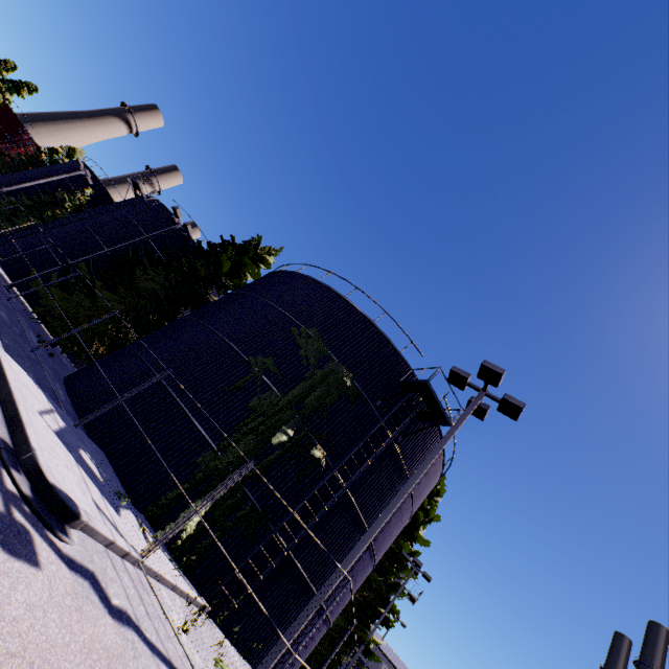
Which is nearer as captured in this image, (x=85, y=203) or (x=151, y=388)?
(x=151, y=388)

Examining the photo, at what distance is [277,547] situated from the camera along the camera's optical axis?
12.1 meters

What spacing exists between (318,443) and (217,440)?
3.88m

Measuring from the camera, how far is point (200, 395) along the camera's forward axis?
13.2 meters

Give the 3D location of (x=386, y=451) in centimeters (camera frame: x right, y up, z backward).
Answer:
(236, -531, -1523)

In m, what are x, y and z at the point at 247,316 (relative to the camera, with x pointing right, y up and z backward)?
(-4.31, 0.90, -16.53)

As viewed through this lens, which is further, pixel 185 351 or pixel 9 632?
pixel 185 351

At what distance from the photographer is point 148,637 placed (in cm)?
559

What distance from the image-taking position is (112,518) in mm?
7309

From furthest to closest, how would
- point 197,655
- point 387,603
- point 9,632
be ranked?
point 387,603 → point 197,655 → point 9,632

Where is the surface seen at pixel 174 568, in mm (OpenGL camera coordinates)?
(-4662, -6788, -9719)

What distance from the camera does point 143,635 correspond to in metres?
5.47

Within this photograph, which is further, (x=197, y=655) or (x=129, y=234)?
(x=129, y=234)

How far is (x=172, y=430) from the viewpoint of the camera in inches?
483

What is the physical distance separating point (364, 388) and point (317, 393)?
2.37 meters

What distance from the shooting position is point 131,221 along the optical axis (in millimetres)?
27797

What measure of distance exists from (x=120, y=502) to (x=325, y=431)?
7.30 metres

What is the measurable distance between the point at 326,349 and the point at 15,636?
12.7 metres

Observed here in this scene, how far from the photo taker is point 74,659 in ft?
12.2

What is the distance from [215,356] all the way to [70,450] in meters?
6.95

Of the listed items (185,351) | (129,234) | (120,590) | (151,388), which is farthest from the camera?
(129,234)

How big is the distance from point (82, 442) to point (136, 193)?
2766 centimetres

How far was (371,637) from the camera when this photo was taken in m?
22.4
